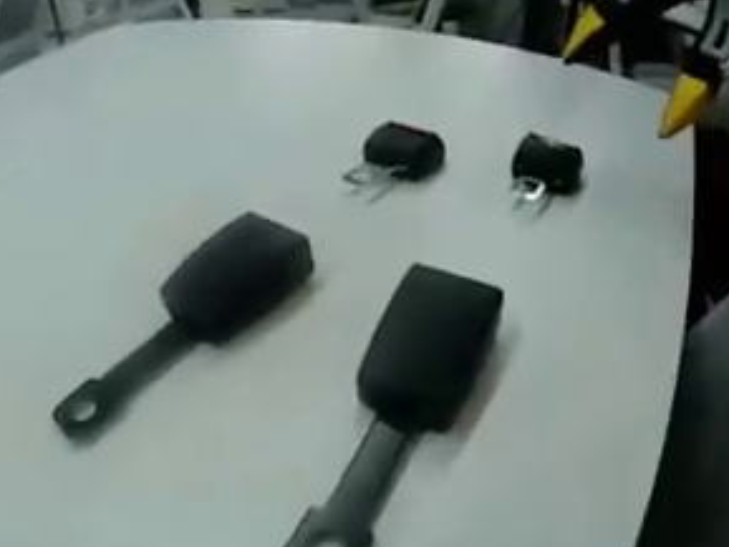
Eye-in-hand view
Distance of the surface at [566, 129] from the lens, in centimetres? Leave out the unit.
48.3
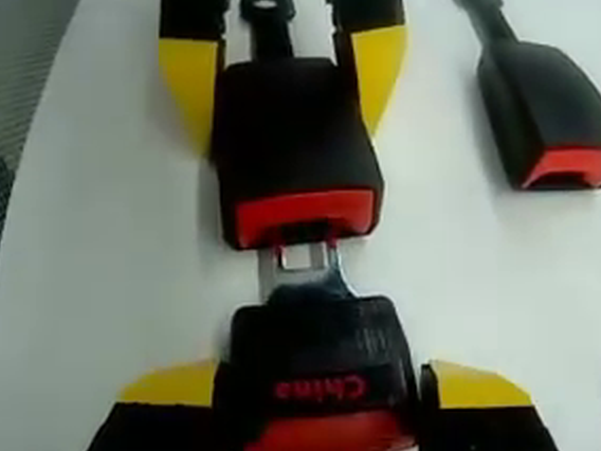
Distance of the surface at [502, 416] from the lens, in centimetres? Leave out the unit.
8.2
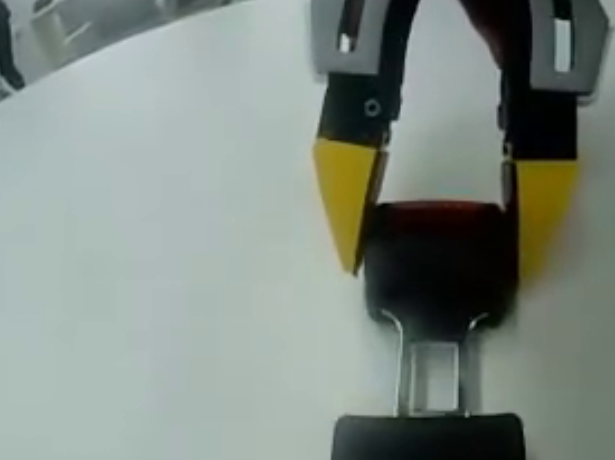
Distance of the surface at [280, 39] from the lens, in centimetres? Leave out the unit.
43.6
